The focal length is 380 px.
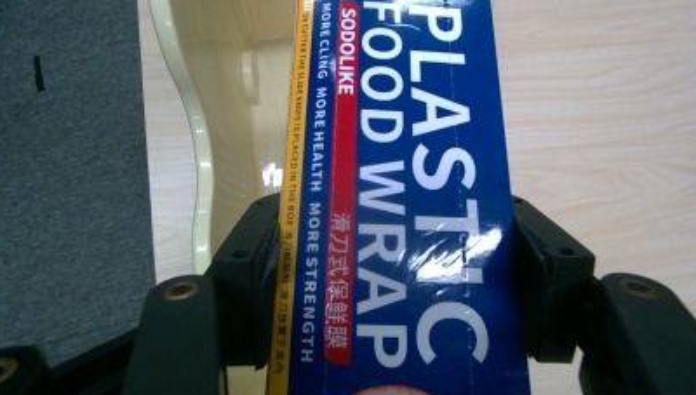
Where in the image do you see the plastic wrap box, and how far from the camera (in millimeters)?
(408, 202), 88 millimeters

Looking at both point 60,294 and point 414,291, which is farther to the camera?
point 60,294

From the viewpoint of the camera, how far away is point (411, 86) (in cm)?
9.9

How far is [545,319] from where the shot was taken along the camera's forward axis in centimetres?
7.5

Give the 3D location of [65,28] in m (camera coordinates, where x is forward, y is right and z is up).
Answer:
(1.011, -0.762, 0.455)

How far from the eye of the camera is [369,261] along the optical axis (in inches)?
3.30

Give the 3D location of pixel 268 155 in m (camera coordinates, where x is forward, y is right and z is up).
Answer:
(0.372, -0.078, 0.041)

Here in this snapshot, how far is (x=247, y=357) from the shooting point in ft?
0.247

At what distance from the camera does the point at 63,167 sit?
38.23 inches

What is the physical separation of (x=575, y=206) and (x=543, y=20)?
213 millimetres

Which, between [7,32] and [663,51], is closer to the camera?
[663,51]

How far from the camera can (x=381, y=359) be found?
3.03 inches

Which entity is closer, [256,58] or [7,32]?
[256,58]

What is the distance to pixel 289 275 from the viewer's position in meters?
0.083

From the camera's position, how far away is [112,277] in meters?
0.956

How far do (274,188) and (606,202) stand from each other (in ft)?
1.162

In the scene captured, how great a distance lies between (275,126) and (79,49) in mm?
964

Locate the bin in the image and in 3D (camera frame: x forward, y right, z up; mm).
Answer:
(197, 143), at (226, -90, 32)
